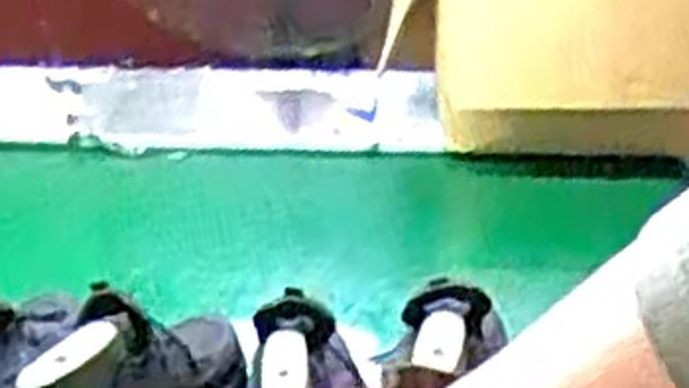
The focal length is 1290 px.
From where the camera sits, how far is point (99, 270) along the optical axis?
1.73m

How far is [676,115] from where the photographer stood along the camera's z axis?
1591 millimetres

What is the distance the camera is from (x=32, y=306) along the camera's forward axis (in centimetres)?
115.5

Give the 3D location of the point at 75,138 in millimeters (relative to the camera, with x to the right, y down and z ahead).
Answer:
(-363, -75, 1728)

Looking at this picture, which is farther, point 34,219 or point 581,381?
point 34,219

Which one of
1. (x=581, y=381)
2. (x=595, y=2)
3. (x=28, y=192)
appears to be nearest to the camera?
(x=581, y=381)

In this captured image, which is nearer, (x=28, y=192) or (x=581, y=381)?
(x=581, y=381)

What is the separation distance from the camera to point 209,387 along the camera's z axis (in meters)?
1.13

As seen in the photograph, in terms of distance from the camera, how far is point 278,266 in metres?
1.49

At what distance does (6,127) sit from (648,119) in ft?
2.83

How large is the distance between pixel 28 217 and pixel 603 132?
0.75 m

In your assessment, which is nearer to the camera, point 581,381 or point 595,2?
point 581,381

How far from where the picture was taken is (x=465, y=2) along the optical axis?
150.5cm

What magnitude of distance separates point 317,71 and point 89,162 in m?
0.34

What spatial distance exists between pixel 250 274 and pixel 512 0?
43.3 cm

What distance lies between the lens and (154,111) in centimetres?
174.0

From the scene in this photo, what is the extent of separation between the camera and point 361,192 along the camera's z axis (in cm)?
159.1

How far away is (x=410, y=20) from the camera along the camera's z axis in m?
1.60

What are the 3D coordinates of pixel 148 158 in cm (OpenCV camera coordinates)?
(-26.0, -4.7, 170.6)

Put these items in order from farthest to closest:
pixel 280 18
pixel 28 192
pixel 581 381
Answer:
1. pixel 280 18
2. pixel 28 192
3. pixel 581 381

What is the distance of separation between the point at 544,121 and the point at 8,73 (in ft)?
2.59

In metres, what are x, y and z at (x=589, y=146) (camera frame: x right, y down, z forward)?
(0.305, -0.059, 1.645)

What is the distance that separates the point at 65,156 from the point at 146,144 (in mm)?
110
